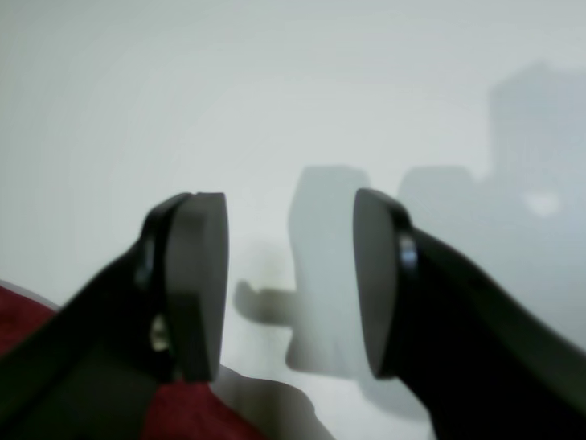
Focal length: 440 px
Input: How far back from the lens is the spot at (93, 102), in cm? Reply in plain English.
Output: The depth of the spot at (93, 102) is 22.3 centimeters.
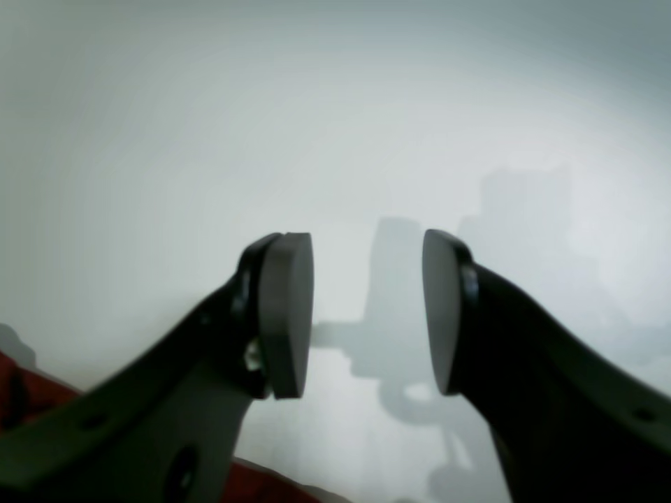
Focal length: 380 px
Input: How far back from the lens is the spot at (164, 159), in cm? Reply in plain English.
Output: The depth of the spot at (164, 159) is 24.2 centimeters.
